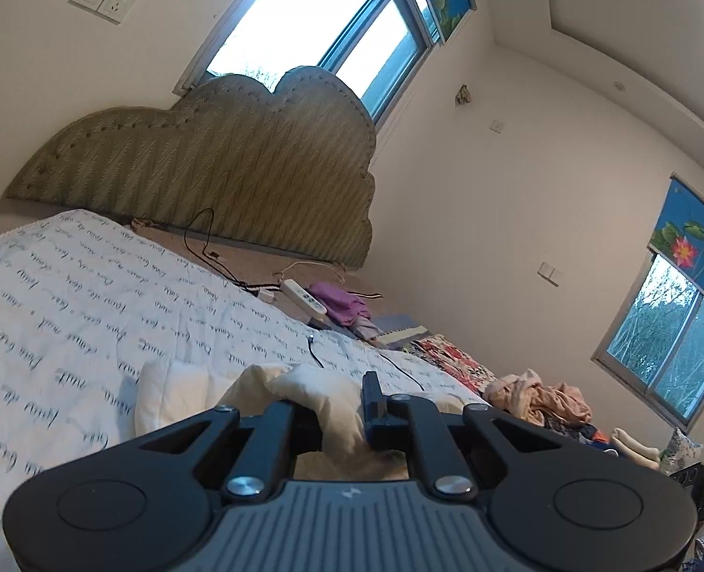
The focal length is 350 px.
Let me know the depth of pixel <214, 297>.
[A] 0.41 m [B] 0.70 m [C] 1.19 m [D] 0.24 m
Answer: [B] 0.70 m
Measure pixel <480, 319> to pixel <301, 126>, straight line.
[A] 1.64 m [B] 0.49 m [C] 0.90 m [D] 3.00 m
Answer: [A] 1.64 m
Can you tell how far pixel <578, 95> is from the camera?
[A] 3.86 m [B] 1.96 m
Answer: [B] 1.96 m
Compared with pixel <171, 67>, is pixel <530, 238> farther from the camera?
[A] Yes [B] No
Answer: [A] Yes
depth from camera for pixel <480, 319>
[A] 2.22 m [B] 9.07 m [C] 4.49 m
Answer: [A] 2.22 m
How far is pixel <86, 171> away from pixel <578, 95>?
[A] 1.87 m [B] 2.89 m [C] 1.22 m
Answer: [B] 2.89 m
Please tell me the depth of pixel <86, 171> as seen from the camera.
[A] 0.40 m [B] 0.69 m [C] 0.14 m [D] 0.24 m
Answer: [B] 0.69 m
